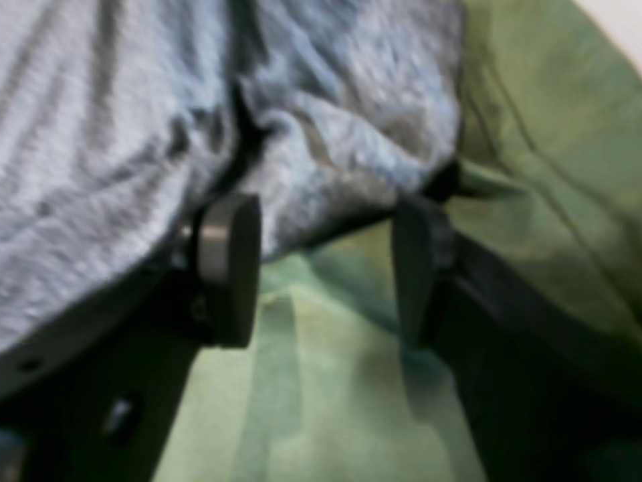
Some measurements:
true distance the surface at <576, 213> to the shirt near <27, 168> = 0.264 meters
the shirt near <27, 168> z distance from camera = 0.203 meters
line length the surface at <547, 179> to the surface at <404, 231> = 0.070 meters
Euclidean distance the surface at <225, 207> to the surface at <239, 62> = 0.118 meters
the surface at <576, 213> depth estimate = 0.122 meters
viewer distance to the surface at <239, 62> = 0.175 meters
